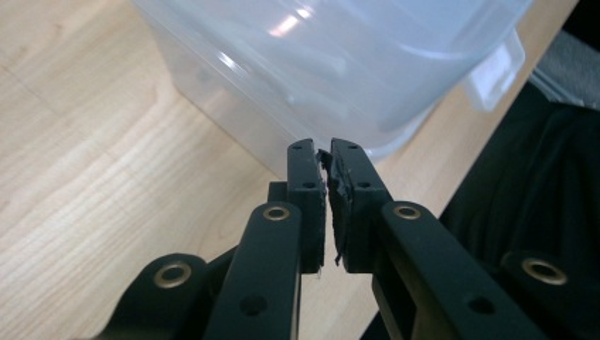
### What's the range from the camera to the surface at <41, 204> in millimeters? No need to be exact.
220

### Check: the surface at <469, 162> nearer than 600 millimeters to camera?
yes

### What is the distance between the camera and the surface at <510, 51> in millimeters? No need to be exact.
239

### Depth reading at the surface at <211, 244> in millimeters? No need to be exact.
231

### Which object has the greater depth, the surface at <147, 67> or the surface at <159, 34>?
surface at <147, 67>

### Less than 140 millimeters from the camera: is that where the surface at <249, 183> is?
no

